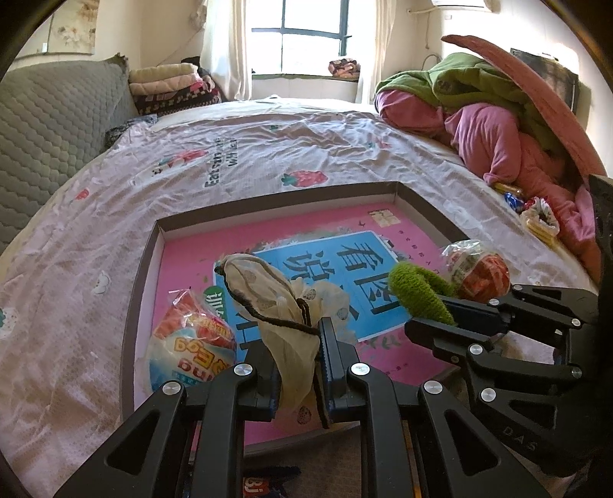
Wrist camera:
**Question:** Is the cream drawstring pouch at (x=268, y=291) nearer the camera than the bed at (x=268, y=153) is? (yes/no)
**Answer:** yes

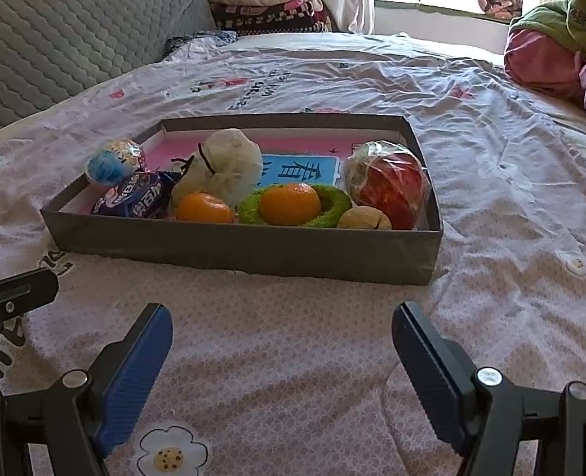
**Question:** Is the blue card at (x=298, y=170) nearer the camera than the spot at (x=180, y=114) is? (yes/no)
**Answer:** yes

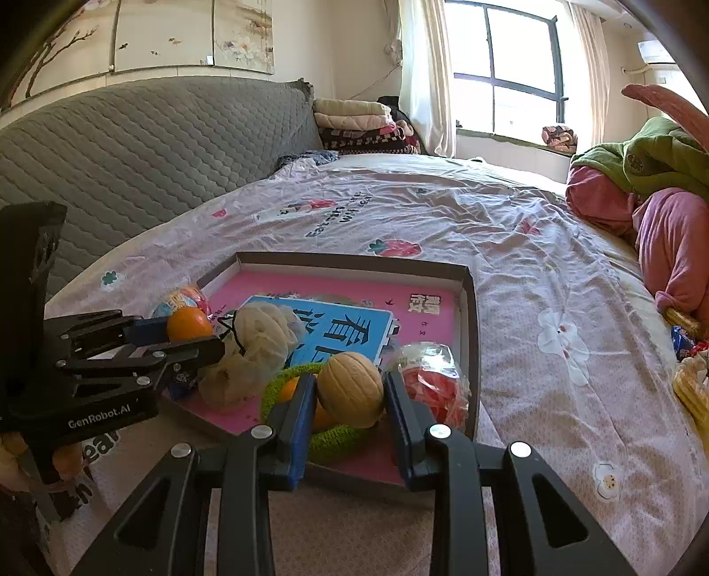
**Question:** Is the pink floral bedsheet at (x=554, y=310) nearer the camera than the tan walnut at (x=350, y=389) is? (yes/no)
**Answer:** no

